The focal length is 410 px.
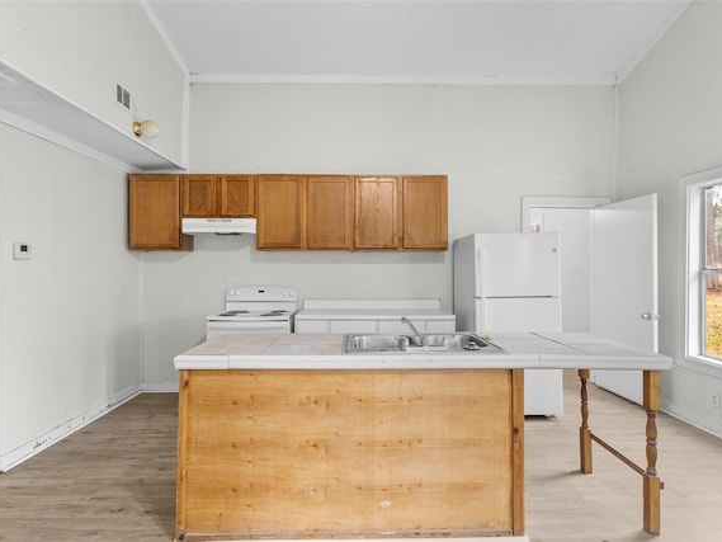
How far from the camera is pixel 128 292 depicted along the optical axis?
158 inches

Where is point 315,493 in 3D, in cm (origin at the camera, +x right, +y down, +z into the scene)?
(-21, 101, 188)

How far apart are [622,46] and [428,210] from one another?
2.36 meters

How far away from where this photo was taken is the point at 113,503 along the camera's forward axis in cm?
225

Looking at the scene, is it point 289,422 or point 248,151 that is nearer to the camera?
point 289,422

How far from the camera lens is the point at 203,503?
186 cm

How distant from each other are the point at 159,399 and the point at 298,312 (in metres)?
1.58

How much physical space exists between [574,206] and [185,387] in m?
4.08

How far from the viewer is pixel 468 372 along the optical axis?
1898mm

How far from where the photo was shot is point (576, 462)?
2.72 metres

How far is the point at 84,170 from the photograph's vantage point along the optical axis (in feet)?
11.1

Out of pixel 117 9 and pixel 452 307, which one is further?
pixel 452 307

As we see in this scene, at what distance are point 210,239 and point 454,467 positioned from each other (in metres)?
3.34

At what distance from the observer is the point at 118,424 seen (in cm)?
337

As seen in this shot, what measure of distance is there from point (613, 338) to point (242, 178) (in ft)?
12.7

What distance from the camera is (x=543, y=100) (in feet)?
14.2

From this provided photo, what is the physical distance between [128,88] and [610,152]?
4567 mm

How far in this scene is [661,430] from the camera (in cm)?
325

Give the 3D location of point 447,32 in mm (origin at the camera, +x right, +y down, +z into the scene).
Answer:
(765, -2115, 3667)

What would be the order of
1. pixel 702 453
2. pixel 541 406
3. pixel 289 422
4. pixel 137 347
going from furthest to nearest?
1. pixel 137 347
2. pixel 541 406
3. pixel 702 453
4. pixel 289 422

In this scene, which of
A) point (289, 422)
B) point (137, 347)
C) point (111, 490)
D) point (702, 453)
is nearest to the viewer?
point (289, 422)

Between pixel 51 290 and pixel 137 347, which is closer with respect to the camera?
pixel 51 290

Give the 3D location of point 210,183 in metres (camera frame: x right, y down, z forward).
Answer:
(-1.43, -0.83, 3.92)
